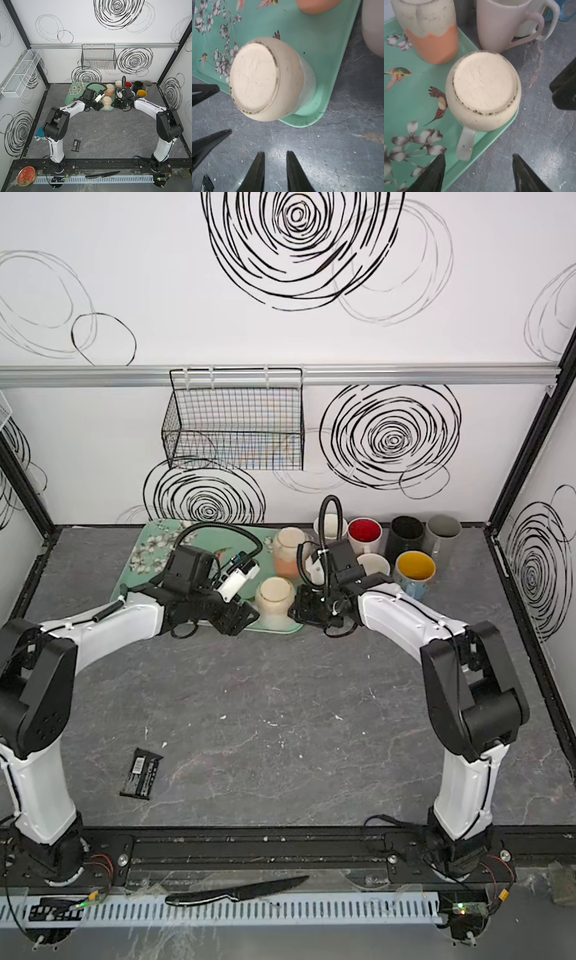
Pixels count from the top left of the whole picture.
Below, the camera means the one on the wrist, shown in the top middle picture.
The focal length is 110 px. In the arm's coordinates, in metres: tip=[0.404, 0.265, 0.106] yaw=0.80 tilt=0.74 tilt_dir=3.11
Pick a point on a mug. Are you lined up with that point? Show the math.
Mug: at (262, 79)
Where the gripper would land if lowered vertically: (306, 132)
Error right in the image ~ -0.010 m
Error up in the image ~ 0.064 m
Image right, in the arm's axes = (cos(yaw), sin(yaw)) = (cos(0.80), sin(0.80)) = (0.697, 0.717)
Image up, in the arm's axes = (-sin(yaw), cos(yaw)) = (-0.717, 0.697)
Move = error right * image right + error up * image up = -0.010 * (0.697, 0.717) + 0.064 * (-0.717, 0.697) = (-0.053, 0.037) m
Goal = tip + move = (0.404, 0.265) + (-0.053, 0.037) = (0.351, 0.302) m
Length of the move = sqrt((-0.053)**2 + 0.037**2) = 0.065 m
Lined up (within 0.02 m)? 0.065 >= 0.02, so no
